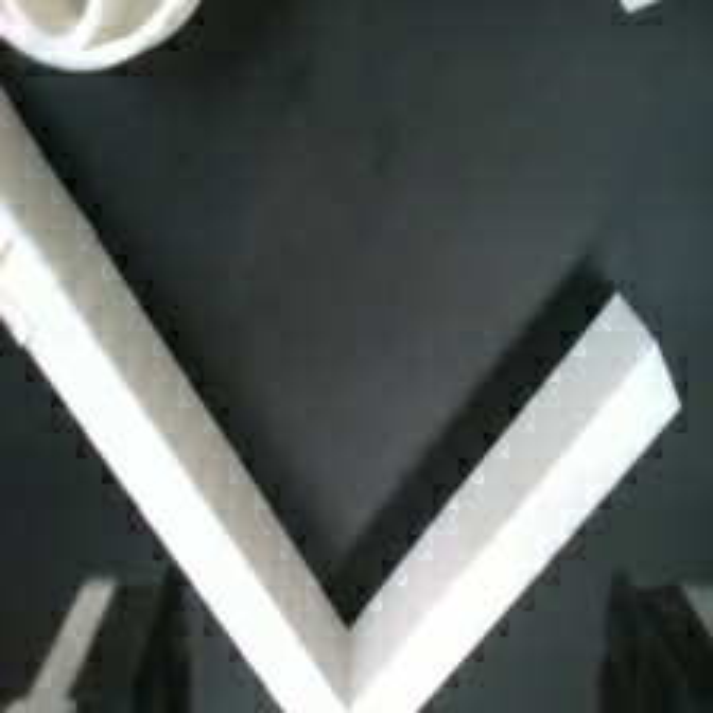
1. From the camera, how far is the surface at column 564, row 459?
roughly 7.7 in
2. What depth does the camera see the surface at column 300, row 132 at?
roughly 7.6 in
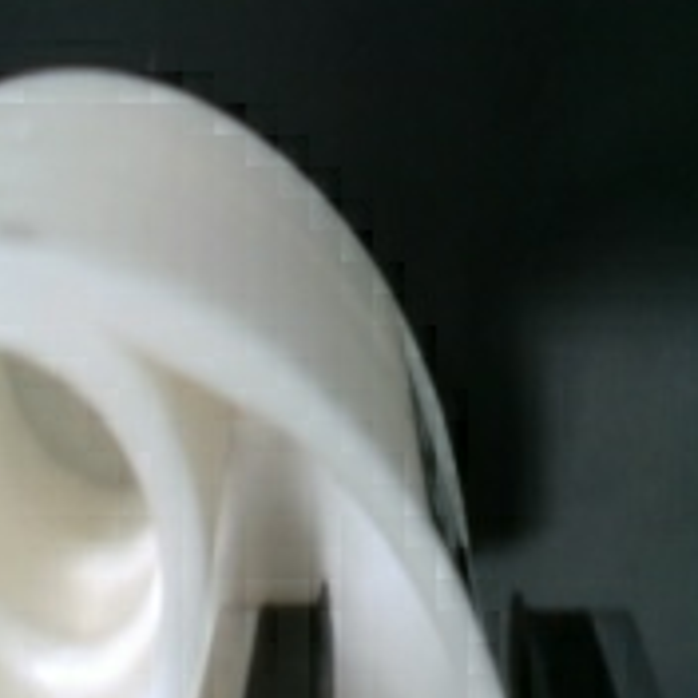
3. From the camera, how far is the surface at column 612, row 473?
roughly 3.7 in
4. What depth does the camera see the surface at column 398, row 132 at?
roughly 3.2 in
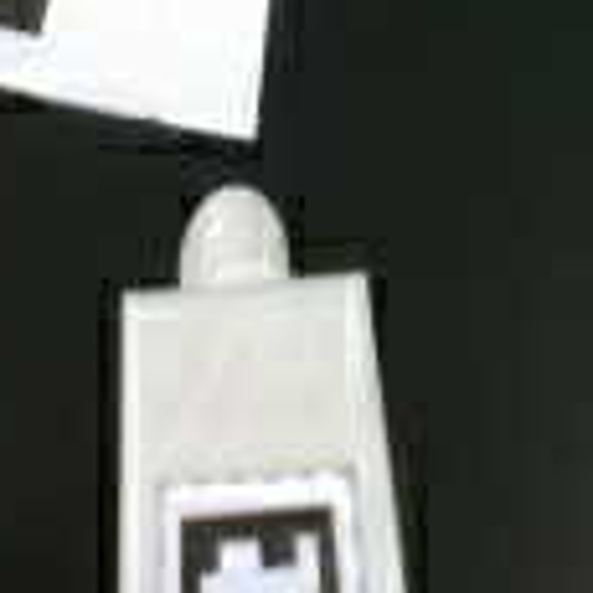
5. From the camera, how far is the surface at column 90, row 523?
roughly 5.5 in
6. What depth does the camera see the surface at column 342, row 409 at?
roughly 4.4 in
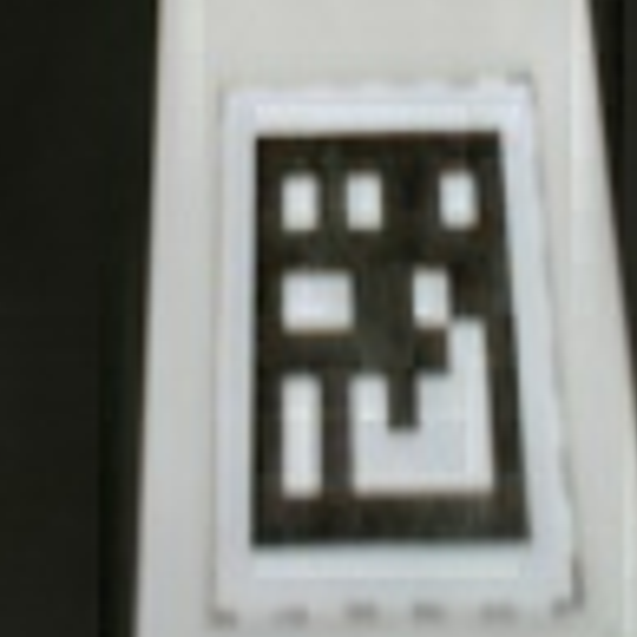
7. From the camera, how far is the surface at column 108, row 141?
roughly 7.4 in
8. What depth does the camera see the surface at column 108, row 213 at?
roughly 7.3 in
